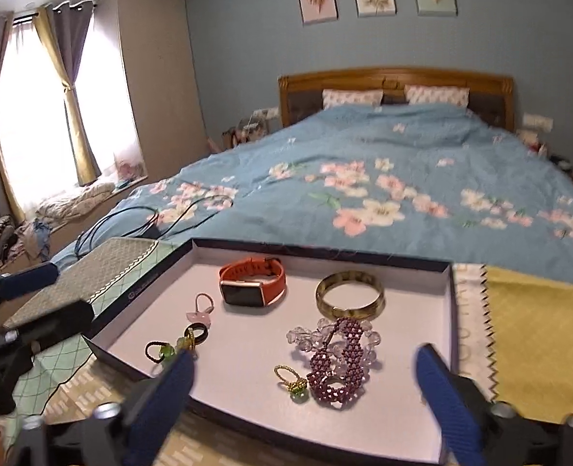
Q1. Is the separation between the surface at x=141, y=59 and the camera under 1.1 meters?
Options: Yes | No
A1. No

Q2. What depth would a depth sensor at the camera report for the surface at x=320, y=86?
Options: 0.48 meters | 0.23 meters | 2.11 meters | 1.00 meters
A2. 2.11 meters

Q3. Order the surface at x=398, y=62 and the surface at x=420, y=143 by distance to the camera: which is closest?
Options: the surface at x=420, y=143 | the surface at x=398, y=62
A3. the surface at x=420, y=143

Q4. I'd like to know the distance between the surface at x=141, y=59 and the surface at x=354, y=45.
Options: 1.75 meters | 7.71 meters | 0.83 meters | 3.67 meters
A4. 1.75 meters

